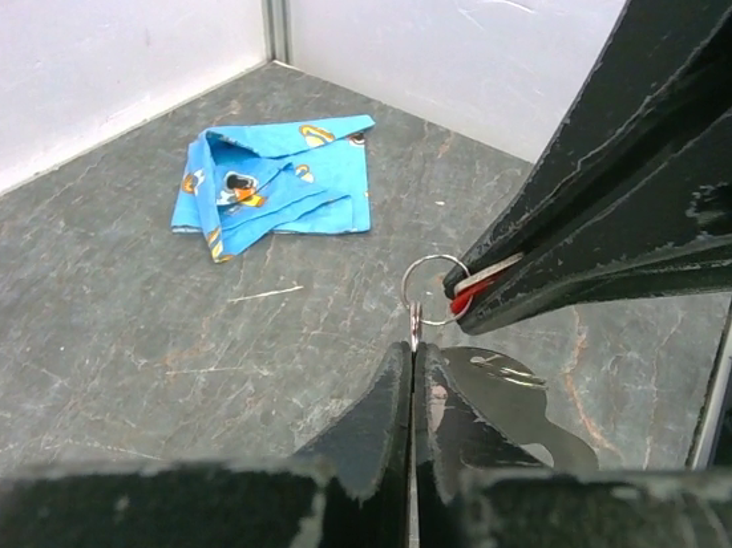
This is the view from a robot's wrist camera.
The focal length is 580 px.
1. Estimate how far the point at (455, 202) lies from the point at (105, 309) in the physical scene.
14.8 inches
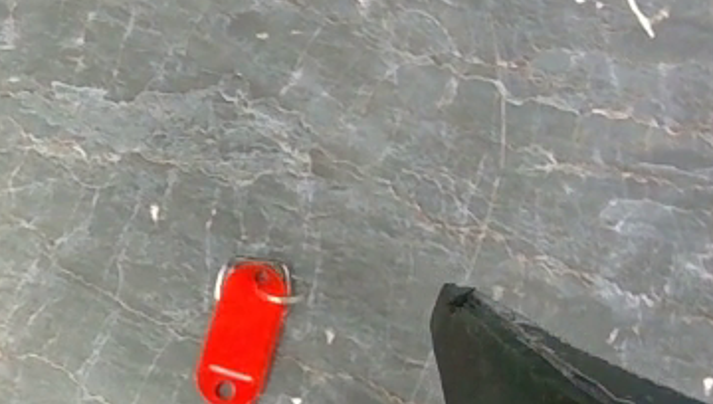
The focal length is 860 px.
2. Estimate how far the point at (302, 228) lies from the point at (628, 38) in the physical scene.
5.3 inches
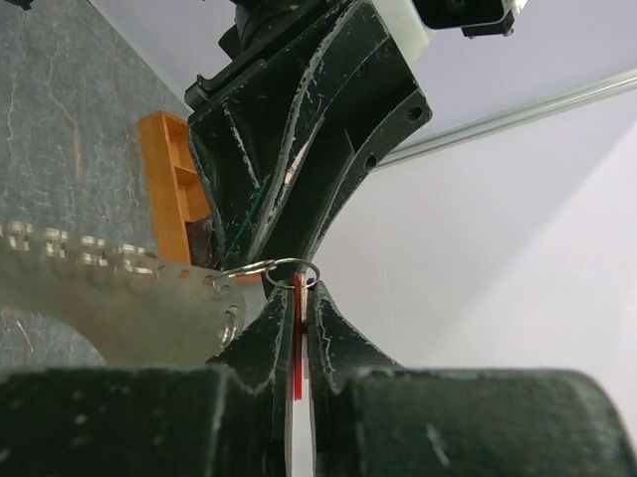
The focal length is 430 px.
3. Estimate how far the point at (394, 79) lies from the point at (70, 30) in the physical scene.
21.9 inches
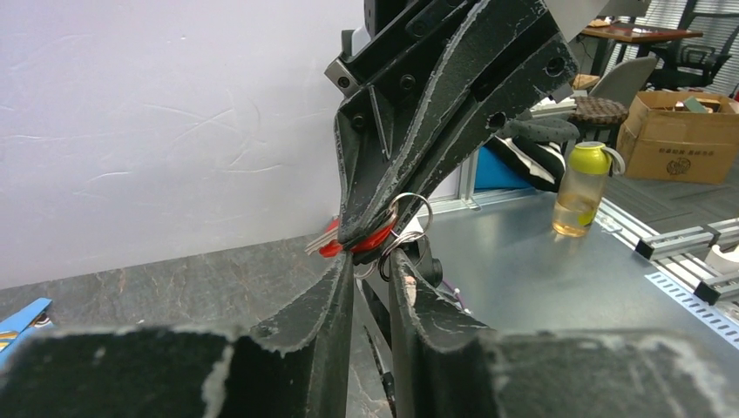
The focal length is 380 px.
4. Estimate how far the point at (280, 262) lies from the point at (684, 320) in the physical scene.
25.2 inches
